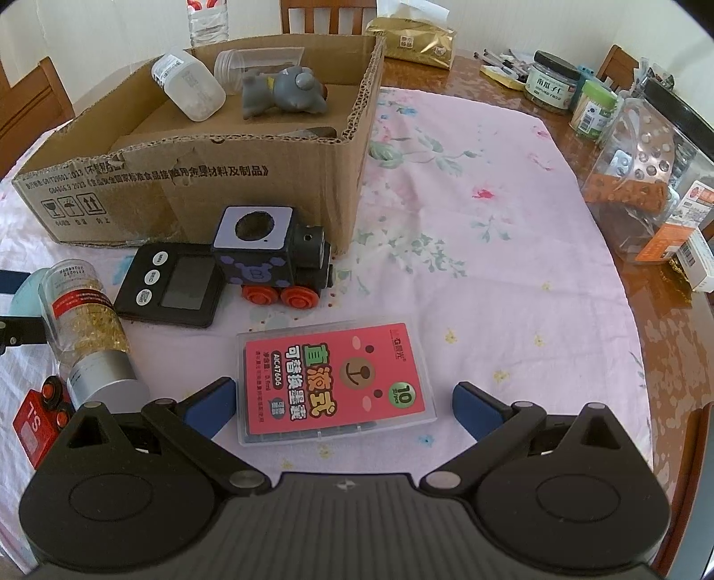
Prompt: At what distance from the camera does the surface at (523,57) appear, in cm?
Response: 80.8

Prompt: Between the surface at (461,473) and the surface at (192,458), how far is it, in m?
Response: 0.056

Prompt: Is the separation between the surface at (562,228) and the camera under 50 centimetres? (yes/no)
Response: yes

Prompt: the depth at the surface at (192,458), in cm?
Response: 6.0

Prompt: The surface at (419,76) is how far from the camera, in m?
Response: 0.353

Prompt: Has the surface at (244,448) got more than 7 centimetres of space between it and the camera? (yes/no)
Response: yes

